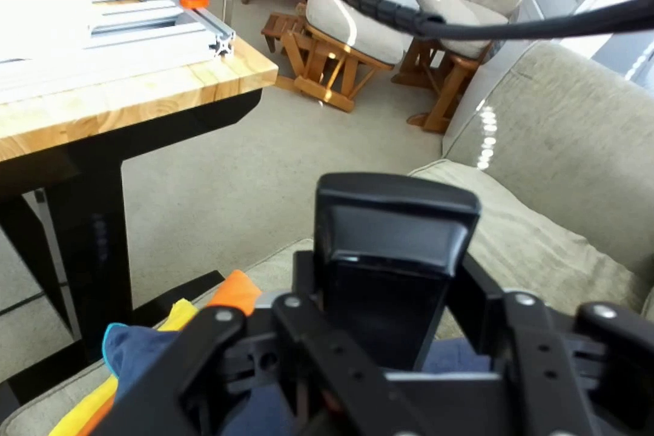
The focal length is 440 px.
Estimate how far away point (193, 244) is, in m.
1.316
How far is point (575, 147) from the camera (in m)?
1.083
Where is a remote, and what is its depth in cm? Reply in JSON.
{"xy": [381, 315], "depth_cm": 15.2}
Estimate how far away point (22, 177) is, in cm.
49.7
